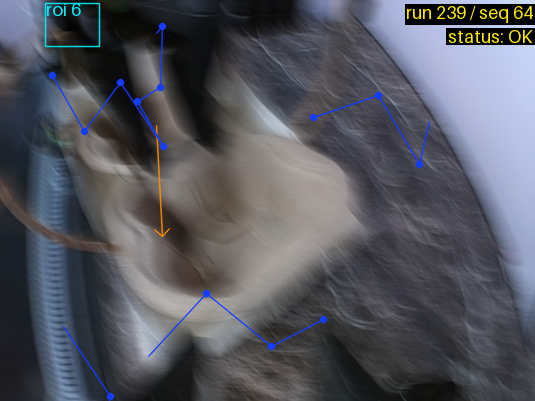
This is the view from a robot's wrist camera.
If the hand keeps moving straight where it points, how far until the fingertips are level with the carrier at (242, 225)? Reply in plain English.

The along-axis distance from the fingertips to the carrier at (242, 225) works out to 83 mm.

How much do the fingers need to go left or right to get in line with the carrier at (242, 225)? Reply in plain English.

I need to move sideways to line up with the carrier at (242, 225), and the move is 11 mm to the left.

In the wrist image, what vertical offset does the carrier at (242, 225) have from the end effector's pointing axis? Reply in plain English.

In the wrist camera image, the vertical offset of the carrier at (242, 225) from the gripper's pointing line is 2 mm up.

